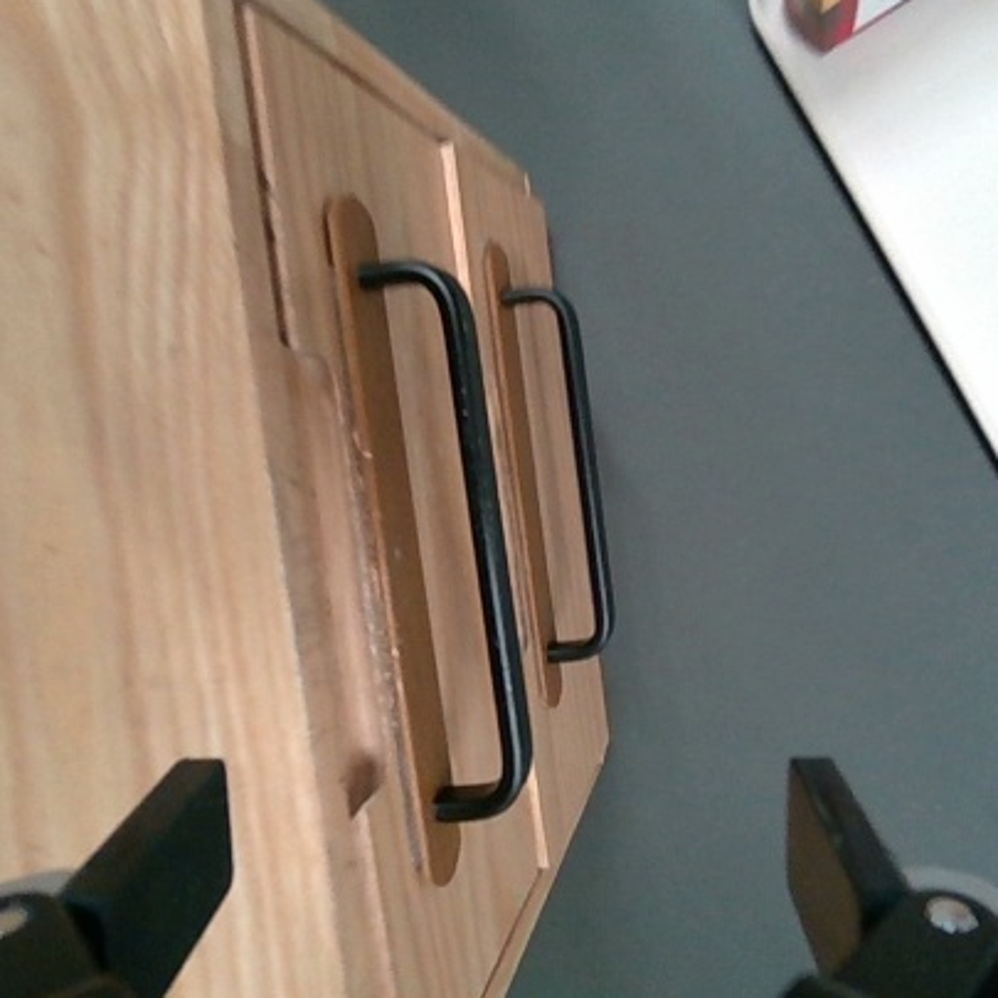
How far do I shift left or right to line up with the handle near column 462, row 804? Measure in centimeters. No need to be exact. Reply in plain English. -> Close to 2 centimetres to the left.
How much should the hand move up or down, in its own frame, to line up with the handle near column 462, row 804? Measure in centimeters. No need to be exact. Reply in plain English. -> Should be 7 centimetres down.
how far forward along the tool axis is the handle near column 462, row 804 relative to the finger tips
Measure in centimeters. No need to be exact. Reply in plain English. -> 12 centimetres or so.
